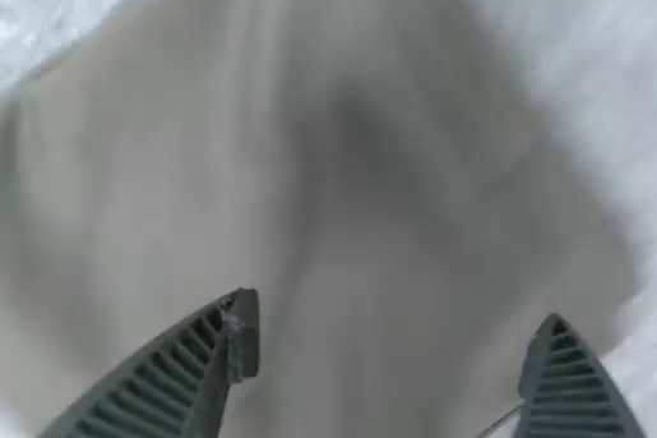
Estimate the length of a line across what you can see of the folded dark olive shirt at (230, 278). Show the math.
True span ≈ 18.2 cm
Opposite edges: (28, 425), (517, 71)
Span in pixels = √((517 - 28)² + (425 - 71)²) = 604 px
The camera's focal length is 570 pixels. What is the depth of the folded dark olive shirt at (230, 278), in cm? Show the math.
Distance from the camera = focal length × true span / span in pixels = 570 × 18.2 / 604 = 17.2 cm
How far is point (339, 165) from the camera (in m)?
0.171
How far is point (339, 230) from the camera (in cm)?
17.3
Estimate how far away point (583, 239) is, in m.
0.178
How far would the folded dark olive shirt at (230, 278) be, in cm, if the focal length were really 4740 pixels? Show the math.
Distance from the camera = focal length × true span / span in pixels = 4740 × 18.2 / 604 = 142.8 cm
